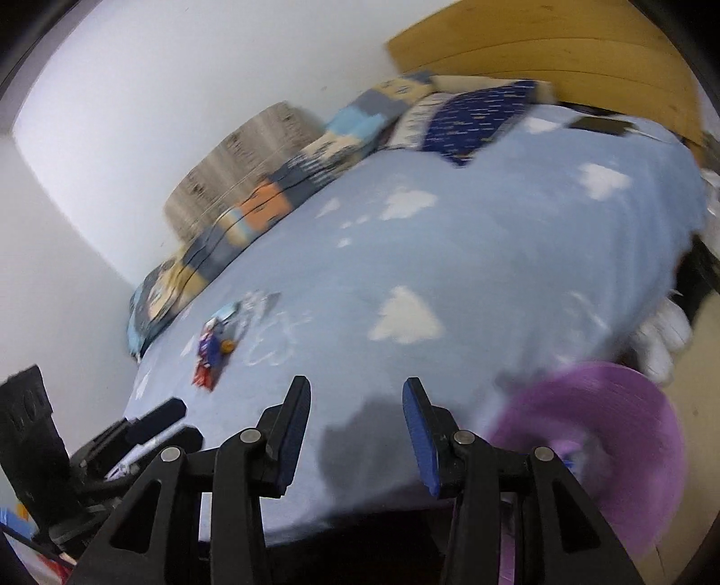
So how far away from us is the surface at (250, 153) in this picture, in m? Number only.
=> 0.984
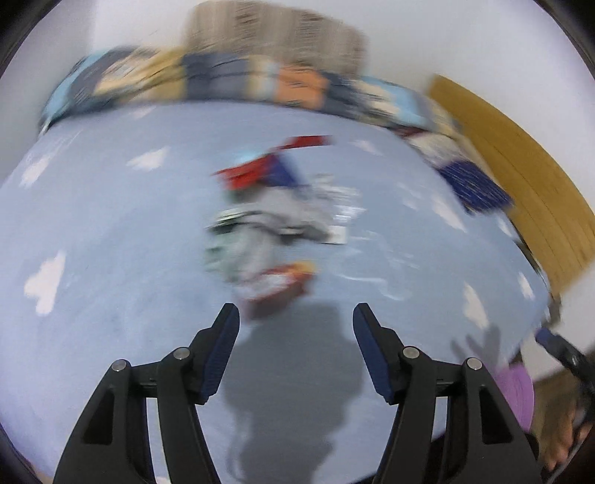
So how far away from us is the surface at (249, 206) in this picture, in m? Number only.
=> 0.232
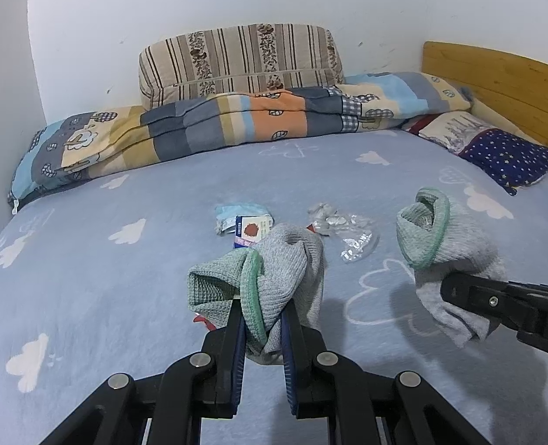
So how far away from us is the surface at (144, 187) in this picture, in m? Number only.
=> 0.609
